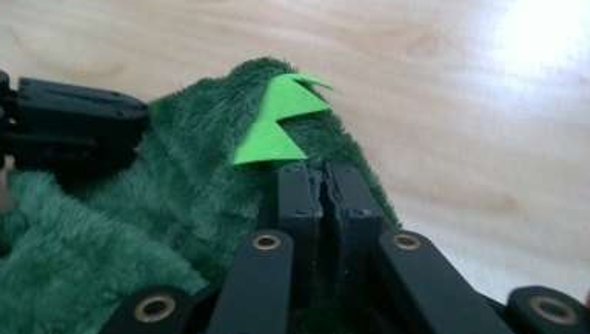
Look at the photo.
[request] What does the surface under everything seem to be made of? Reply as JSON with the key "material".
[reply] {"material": "wood or a wood-look laminate"}
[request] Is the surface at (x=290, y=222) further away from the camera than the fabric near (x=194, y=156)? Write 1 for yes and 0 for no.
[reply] 0
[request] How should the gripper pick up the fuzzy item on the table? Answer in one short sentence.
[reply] Pinch a fold of it firmly and lift slowly, since it is soft and floppy.
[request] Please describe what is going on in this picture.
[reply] A black gripper is positioned over a dark green, plush item lying on a pale wood-grain surface. A bright green zigzag-edged piece sits on the plush, just beyond the gripper's jaws. Another black mechanical part reaches in from the left, and light glares off the surface at the top right.
